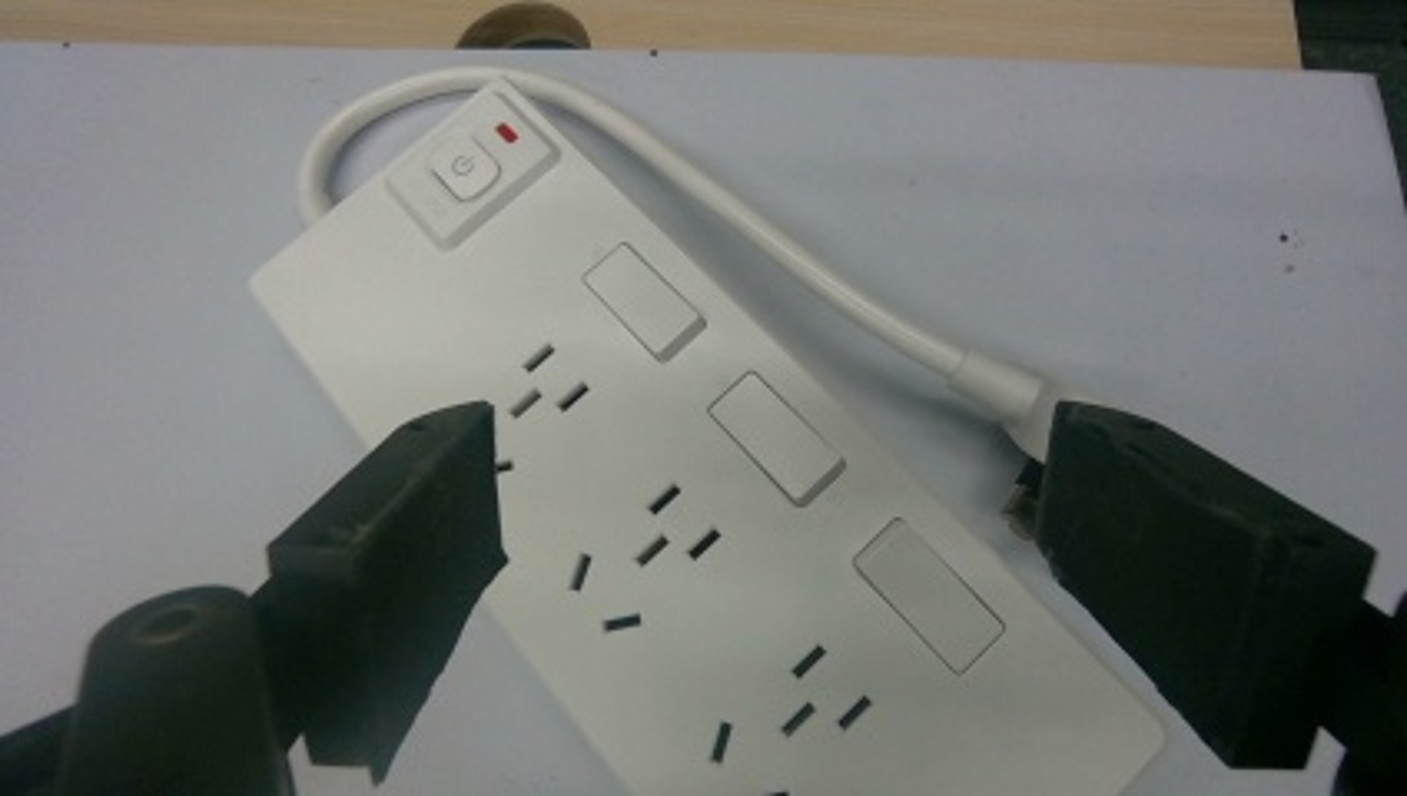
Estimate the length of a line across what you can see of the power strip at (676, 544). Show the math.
Actual size ≈ 8.3 cm
Opposite edges: (543, 678), (827, 395)
Size in pixels = √((827 − 543)² + (678 − 395)²) = 401 px
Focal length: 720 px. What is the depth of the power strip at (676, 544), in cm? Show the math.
Distance = focal length × actual size ÷ size in pixels = 720 × 8.3 ÷ 401 = 14.9 cm
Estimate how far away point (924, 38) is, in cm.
23.4
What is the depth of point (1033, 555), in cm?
16.6
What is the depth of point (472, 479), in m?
0.091
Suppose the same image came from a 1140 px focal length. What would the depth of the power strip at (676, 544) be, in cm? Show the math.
Distance = focal length × actual size ÷ size in pixels = 1140 × 8.3 ÷ 401 = 23.6 cm
